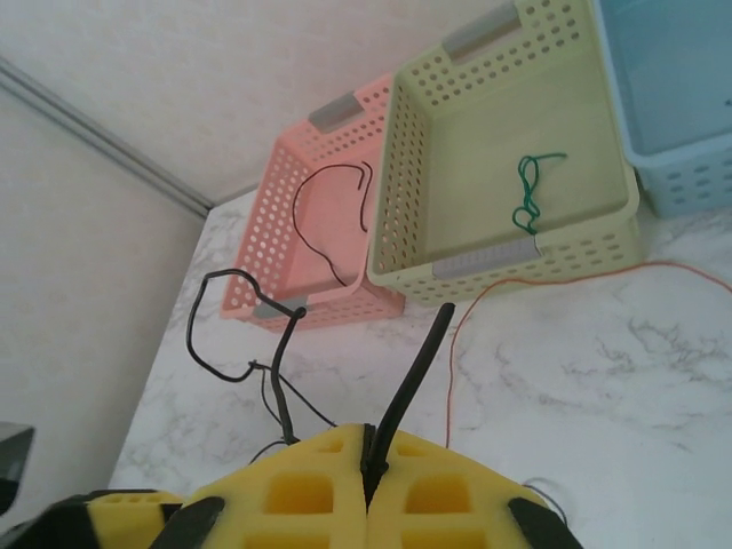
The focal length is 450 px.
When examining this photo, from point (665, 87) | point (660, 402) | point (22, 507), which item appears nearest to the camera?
point (660, 402)

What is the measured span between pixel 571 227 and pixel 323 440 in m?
0.263

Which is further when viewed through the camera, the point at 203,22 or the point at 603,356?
the point at 203,22

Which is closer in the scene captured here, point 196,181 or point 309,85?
point 309,85

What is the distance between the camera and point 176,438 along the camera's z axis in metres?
0.602

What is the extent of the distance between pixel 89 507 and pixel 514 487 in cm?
28.7

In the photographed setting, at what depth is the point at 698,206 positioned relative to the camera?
0.320m

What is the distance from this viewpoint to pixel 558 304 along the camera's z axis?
0.363 m

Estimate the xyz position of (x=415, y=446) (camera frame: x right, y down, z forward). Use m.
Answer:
(0.009, 0.030, 0.080)

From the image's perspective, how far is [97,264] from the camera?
0.758m

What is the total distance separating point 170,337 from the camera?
740mm

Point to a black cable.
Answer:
(419, 368)

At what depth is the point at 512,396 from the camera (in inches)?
13.87

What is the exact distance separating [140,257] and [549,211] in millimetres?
711

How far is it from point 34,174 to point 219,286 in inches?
13.37

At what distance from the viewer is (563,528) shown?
0.189 ft

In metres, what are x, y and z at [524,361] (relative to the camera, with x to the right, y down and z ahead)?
(0.126, 0.067, 0.359)

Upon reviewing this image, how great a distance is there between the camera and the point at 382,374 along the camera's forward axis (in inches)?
17.33
